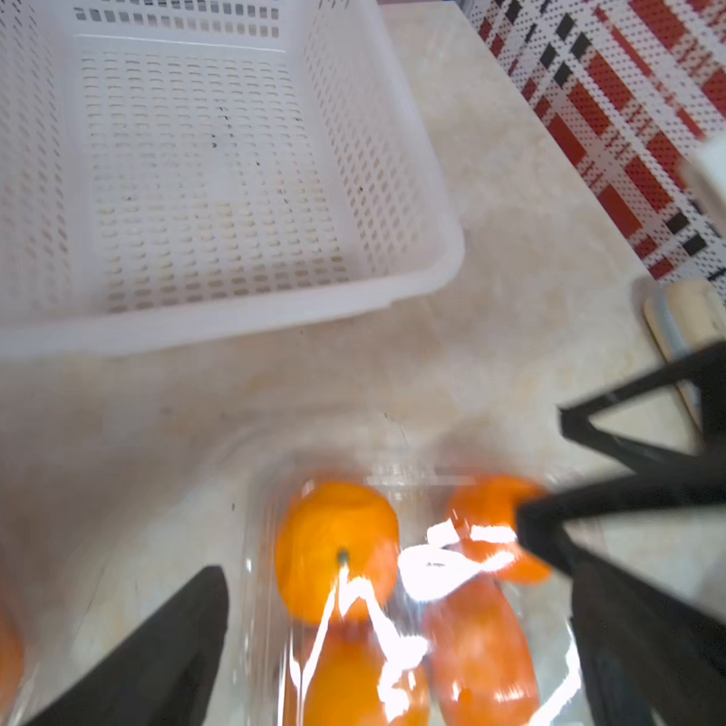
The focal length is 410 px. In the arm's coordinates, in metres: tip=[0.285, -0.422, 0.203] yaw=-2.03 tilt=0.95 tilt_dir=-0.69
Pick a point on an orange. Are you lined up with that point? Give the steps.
Orange: pixel (337, 538)
Spot straight below the gripper: (318, 576)
Error right in the image ≈ 0.009 m
Error up in the image ≈ 0.018 m
Image right, in the arm's axes = (cos(yaw), sin(yaw)) = (cos(-2.03), sin(-2.03)) = (-0.443, -0.896)
Image up, in the arm's axes = (-sin(yaw), cos(yaw)) = (0.896, -0.443)
Move = error right · image right + error up · image up = 0.009 · (-0.443, -0.896) + 0.018 · (0.896, -0.443) = (0.012, -0.016) m
Goal = tip + move = (0.285, -0.422) + (0.012, -0.016) = (0.297, -0.438) m
Length of the move = √(0.012² + (-0.016)²) = 0.02000 m
Lined up (within 0.02 m)? 0.02000 ≥ 0.02, so no
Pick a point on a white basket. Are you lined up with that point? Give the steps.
White basket: pixel (168, 170)
Spot straight below the gripper: (318, 576)
Error right in the image ≈ -0.135 m
Error up in the image ≈ 0.269 m
Image right, in the arm's axes = (cos(yaw), sin(yaw)) = (cos(-2.03), sin(-2.03)) = (-0.443, -0.896)
Image up, in the arm's axes = (-sin(yaw), cos(yaw)) = (0.896, -0.443)
Move = error right · image right + error up · image up = -0.135 · (-0.443, -0.896) + 0.269 · (0.896, -0.443) = (0.301, 0.002) m
Goal = tip + move = (0.285, -0.422) + (0.301, 0.002) = (0.586, -0.420) m
Length of the move = √(0.301² + 0.002²) = 0.301 m
Lined up (within 0.02 m)? 0.301 ≥ 0.02, so no
